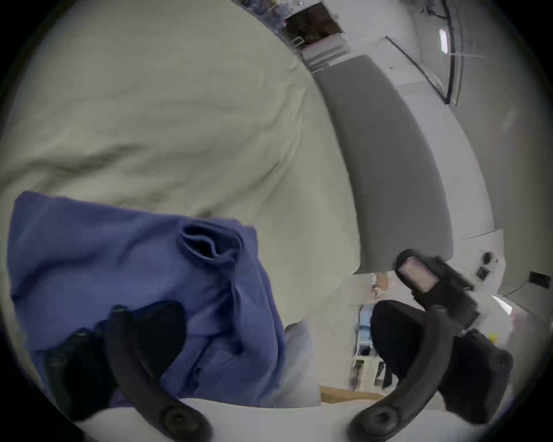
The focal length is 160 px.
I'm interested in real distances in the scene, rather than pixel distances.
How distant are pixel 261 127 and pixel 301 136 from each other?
0.186 metres

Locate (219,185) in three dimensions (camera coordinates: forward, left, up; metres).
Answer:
(0.183, 0.068, 0.043)

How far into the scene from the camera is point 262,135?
0.858ft

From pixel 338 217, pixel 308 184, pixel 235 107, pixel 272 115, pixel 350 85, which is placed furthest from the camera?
pixel 350 85

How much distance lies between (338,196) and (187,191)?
55.5cm

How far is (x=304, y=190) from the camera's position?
0.358 meters

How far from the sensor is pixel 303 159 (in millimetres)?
385

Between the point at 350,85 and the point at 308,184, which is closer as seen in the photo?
the point at 308,184

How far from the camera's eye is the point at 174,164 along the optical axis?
13.9cm

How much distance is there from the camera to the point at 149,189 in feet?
0.378

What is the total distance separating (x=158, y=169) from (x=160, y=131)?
43 mm

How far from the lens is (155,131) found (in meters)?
0.119

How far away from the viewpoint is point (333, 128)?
85.8 centimetres

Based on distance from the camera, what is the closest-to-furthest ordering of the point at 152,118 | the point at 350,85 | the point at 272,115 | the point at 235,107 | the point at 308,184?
the point at 152,118 < the point at 235,107 < the point at 272,115 < the point at 308,184 < the point at 350,85

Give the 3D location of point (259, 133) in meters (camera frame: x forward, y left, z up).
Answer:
(0.255, 0.029, 0.151)

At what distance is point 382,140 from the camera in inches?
26.65

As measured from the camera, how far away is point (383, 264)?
654mm

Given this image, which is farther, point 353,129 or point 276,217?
point 353,129

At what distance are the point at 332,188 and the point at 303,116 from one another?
26.2 cm

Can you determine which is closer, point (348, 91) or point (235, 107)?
point (235, 107)

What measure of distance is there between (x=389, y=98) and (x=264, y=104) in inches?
35.48

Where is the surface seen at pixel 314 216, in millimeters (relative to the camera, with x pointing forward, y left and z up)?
(379, -88, 12)

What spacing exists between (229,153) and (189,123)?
67mm
